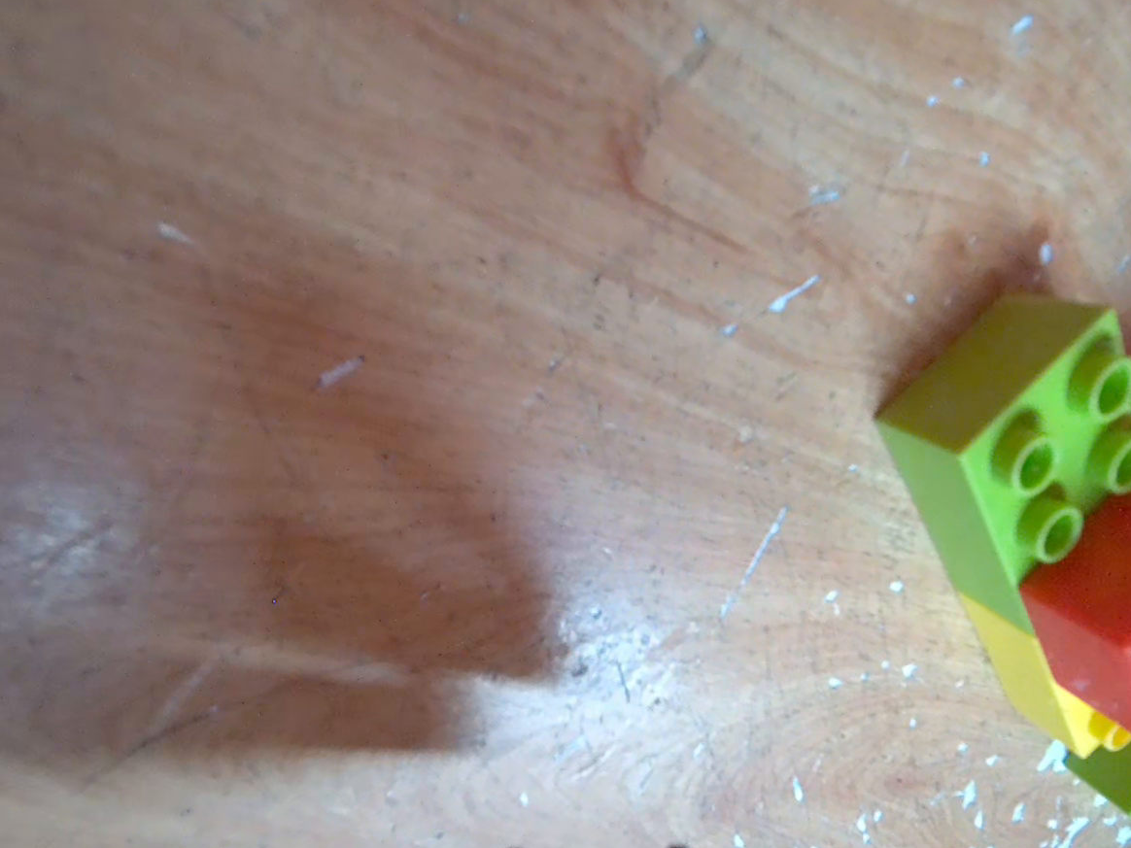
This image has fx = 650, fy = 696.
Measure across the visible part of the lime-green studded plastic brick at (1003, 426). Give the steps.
True size ≈ 3.8 cm
Edge pixels: (926, 369), (1102, 500)
Apparent size = √((1102 − 926)² + (500 − 369)²) = 219 px
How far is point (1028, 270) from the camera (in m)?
0.116
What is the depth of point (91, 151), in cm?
6.6
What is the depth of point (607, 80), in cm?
8.1
